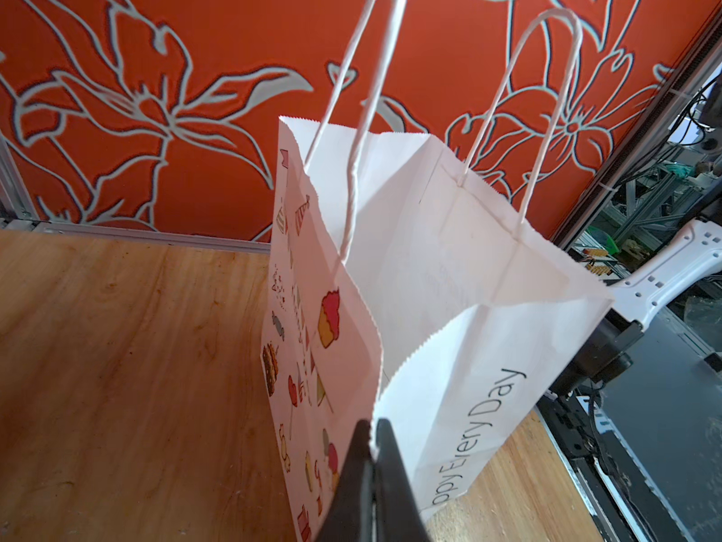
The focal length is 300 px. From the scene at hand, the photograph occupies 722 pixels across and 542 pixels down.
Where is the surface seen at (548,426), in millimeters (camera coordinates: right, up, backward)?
(258, -198, -410)

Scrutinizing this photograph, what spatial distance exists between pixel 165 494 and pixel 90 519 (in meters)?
0.05

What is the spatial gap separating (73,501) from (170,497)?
0.223ft

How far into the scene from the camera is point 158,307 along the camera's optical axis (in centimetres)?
38.9

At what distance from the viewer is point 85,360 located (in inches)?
12.90

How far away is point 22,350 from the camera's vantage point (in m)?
0.32

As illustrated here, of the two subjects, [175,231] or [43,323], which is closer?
[43,323]

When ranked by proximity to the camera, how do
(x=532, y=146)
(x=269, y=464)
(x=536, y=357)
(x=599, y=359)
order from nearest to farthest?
(x=536, y=357)
(x=269, y=464)
(x=599, y=359)
(x=532, y=146)

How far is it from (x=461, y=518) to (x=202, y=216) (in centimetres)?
55.5

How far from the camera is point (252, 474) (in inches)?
11.52

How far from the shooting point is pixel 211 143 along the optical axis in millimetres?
470

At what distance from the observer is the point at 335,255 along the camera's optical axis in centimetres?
12.7

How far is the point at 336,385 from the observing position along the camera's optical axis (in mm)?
126

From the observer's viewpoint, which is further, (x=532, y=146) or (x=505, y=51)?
(x=532, y=146)

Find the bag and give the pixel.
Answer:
(428, 263)

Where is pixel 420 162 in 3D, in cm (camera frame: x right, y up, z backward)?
(5.2, 8.7, -25.5)

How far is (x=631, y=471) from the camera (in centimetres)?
38.8

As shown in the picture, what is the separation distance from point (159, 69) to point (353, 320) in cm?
46.9
